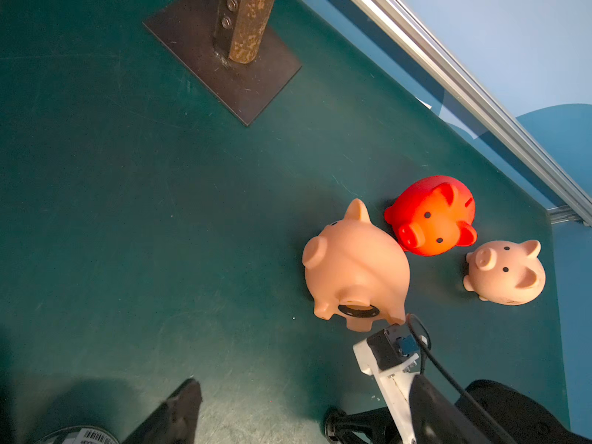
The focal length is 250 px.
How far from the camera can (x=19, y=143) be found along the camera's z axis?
0.218m

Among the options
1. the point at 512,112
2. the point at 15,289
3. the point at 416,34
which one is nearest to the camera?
the point at 15,289

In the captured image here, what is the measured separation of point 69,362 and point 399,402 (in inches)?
10.79

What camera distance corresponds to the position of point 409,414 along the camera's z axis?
0.201 m

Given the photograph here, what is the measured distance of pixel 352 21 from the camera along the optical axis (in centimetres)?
41.8

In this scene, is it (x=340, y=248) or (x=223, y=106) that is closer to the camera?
(x=340, y=248)

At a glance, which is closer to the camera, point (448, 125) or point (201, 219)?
point (201, 219)

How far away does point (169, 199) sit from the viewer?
0.258 m

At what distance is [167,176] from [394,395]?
290 mm

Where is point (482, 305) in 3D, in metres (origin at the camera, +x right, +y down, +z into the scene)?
(0.356, 0.150, 0.455)

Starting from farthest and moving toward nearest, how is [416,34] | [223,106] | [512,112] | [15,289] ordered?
1. [512,112]
2. [416,34]
3. [223,106]
4. [15,289]

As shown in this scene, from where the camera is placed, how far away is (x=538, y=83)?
44.1 centimetres

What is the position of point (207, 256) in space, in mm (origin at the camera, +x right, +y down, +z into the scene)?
(-92, 34, 262)

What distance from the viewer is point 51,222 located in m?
0.215

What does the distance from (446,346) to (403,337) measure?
0.236m

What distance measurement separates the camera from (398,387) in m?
0.208

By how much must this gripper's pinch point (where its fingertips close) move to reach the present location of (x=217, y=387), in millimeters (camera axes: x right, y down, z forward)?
(-81, 99, 148)

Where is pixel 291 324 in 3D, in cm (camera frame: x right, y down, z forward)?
(-0.5, 11.2, 28.6)

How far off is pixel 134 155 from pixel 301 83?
23.7 cm

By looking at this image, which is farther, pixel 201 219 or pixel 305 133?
pixel 305 133

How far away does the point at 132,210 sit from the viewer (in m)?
0.242

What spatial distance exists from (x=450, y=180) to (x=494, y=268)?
0.595 feet

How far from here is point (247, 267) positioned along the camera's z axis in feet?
0.910

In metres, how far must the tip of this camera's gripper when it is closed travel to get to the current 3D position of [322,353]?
0.226

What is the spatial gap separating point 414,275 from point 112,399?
0.394 m

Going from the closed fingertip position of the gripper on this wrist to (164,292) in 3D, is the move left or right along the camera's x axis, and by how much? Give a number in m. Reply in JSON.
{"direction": "left", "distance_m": 0.128}

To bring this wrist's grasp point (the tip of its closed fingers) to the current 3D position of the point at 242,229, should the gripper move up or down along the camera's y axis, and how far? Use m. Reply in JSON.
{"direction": "up", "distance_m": 0.045}
